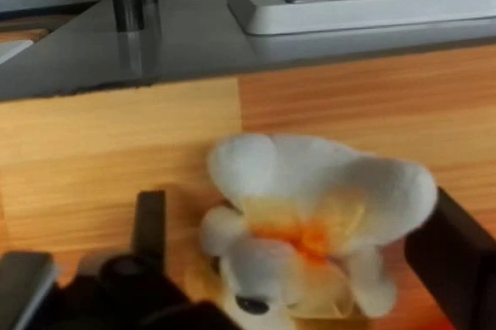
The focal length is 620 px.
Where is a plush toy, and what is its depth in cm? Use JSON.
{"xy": [316, 188], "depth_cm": 14.4}
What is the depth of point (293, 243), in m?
0.148
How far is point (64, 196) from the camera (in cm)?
17.7
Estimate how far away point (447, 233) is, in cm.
14.5
